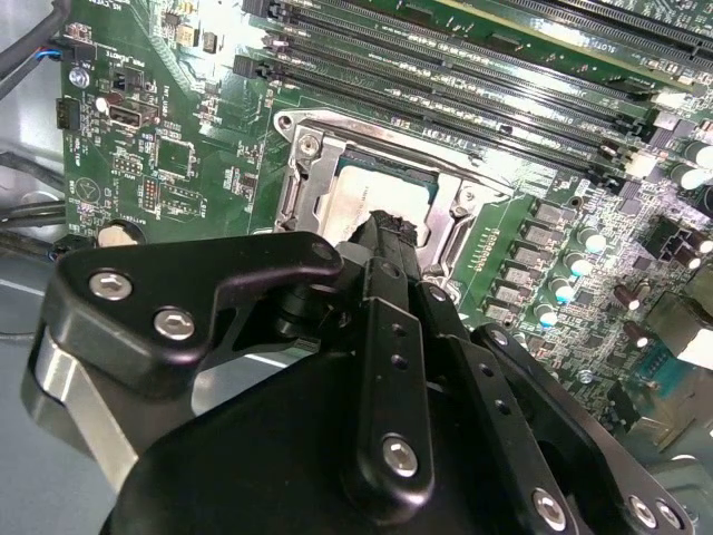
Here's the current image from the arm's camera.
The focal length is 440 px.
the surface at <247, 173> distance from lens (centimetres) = 19.4
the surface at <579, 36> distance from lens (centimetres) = 15.5
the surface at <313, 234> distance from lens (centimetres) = 11.4
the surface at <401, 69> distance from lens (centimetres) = 16.7
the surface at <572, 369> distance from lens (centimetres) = 22.5
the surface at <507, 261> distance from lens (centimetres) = 20.0
